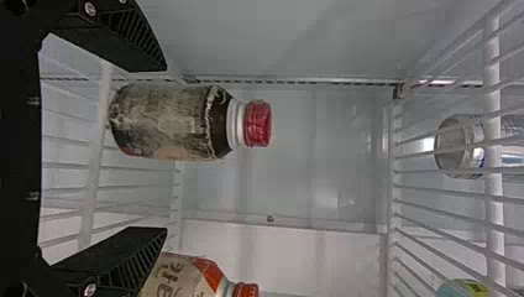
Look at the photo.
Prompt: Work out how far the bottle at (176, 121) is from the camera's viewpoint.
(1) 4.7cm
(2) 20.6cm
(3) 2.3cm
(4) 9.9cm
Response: 2

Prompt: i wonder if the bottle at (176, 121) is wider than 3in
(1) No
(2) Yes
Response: 1

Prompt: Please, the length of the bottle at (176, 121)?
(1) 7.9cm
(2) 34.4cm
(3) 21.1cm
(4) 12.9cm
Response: 4

